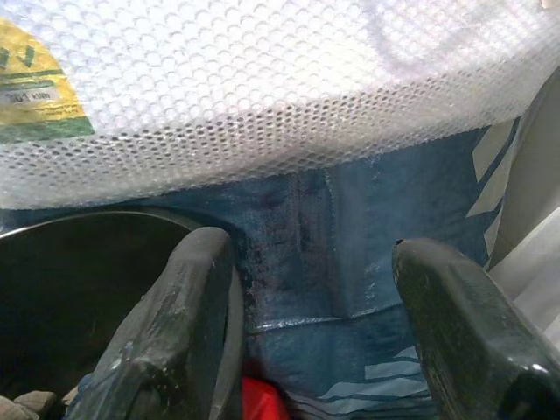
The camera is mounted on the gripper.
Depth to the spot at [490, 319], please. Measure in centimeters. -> About 6.2 cm.
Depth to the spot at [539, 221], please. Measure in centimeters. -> About 47.8 cm.
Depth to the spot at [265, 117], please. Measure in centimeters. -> About 27.1 cm.
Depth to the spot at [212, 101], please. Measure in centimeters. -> About 25.6 cm.
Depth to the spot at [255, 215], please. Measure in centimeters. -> About 36.3 cm.
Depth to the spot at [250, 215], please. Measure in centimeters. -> About 36.3 cm.
